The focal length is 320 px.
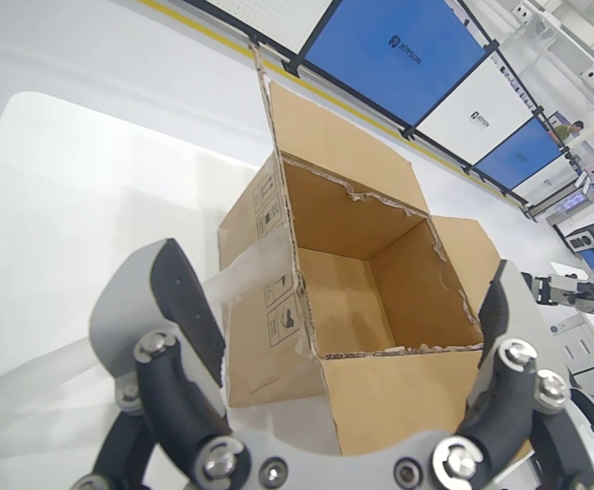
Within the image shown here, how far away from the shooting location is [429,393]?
0.287 meters

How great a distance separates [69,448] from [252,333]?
16.8 centimetres

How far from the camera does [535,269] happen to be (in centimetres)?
340.9

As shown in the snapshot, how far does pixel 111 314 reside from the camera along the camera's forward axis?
8.8 centimetres

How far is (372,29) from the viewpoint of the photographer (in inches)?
89.64

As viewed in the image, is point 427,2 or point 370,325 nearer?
point 370,325

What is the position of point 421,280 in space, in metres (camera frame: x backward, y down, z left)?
(-0.508, 0.059, -0.204)

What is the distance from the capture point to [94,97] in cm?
126.9

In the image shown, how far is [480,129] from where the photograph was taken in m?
3.259

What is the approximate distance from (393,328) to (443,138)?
3.360 metres

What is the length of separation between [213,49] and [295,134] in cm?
192.8

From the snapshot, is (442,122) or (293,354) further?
(442,122)

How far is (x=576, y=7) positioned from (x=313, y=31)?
209.97 inches

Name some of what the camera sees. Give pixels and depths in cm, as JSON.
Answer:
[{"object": "box", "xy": [368, 295], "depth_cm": 55.2}]

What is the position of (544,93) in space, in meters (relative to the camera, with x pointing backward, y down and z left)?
(-4.672, -2.508, -4.032)

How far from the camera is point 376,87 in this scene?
2.691 meters

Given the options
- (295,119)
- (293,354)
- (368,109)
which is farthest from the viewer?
(368,109)

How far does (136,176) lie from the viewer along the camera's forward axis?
1.463 ft
